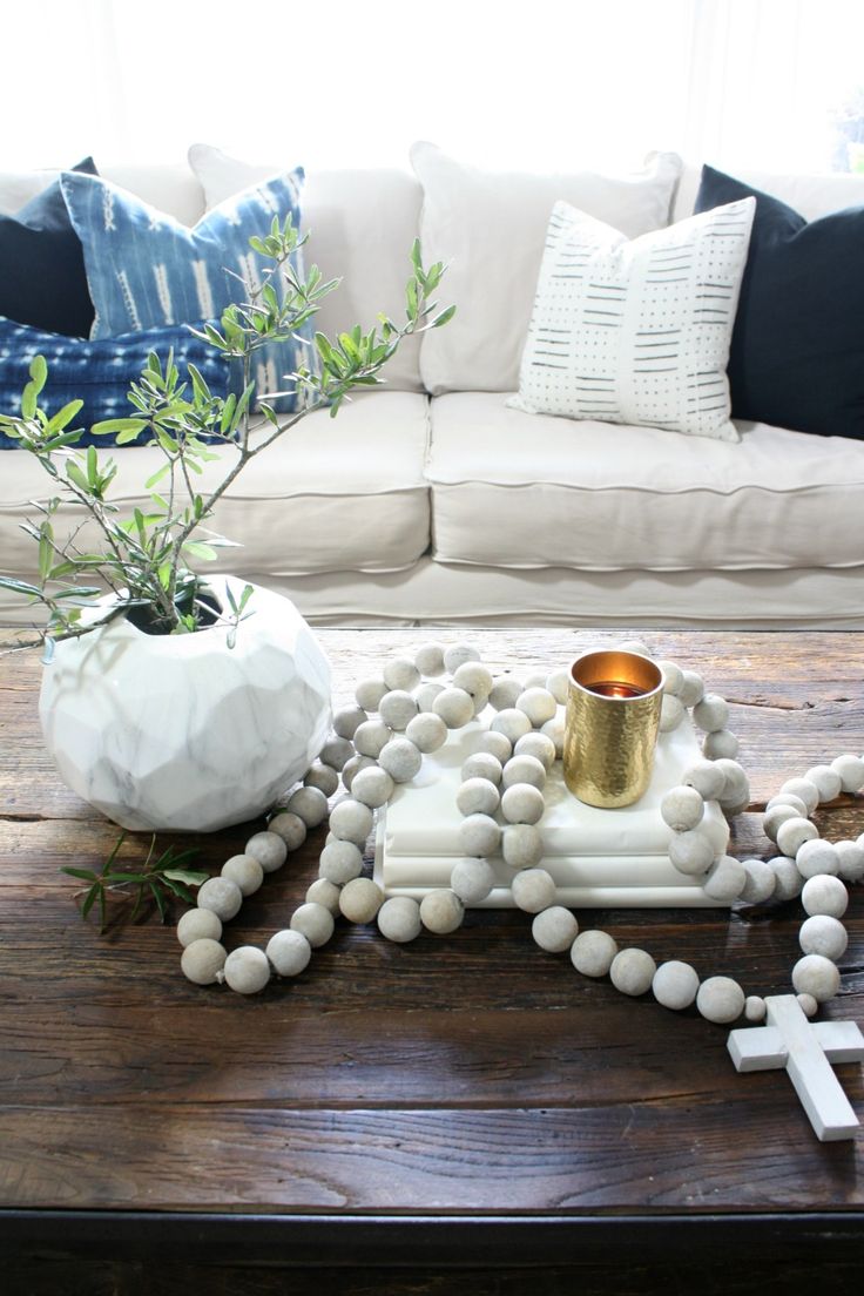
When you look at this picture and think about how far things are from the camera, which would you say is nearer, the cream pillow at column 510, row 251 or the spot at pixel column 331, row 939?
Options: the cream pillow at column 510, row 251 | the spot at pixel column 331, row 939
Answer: the spot at pixel column 331, row 939
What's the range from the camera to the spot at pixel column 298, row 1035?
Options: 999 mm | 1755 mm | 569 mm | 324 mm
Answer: 1755 mm
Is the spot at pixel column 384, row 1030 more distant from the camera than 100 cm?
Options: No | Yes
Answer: Yes
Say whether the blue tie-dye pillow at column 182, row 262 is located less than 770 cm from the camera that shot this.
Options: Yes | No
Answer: Yes
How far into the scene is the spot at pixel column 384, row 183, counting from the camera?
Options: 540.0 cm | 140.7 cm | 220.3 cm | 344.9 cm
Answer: 344.9 cm
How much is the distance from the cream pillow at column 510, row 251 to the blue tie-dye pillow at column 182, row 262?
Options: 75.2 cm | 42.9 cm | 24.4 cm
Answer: 75.2 cm
